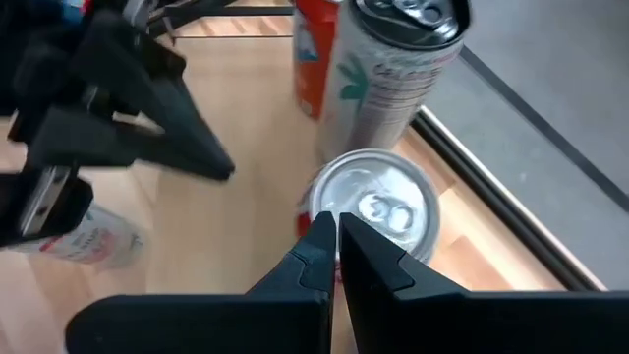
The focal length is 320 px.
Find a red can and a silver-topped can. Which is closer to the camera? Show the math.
Red can: at (321, 15), depth ≈ 18.5 cm
Silver-topped can: at (370, 185), depth ≈ 13.4 cm
Compare the depths: 13.4 < 18.5
Closer: silver-topped can
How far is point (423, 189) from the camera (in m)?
0.134
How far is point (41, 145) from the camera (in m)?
0.133
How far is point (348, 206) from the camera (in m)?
0.130
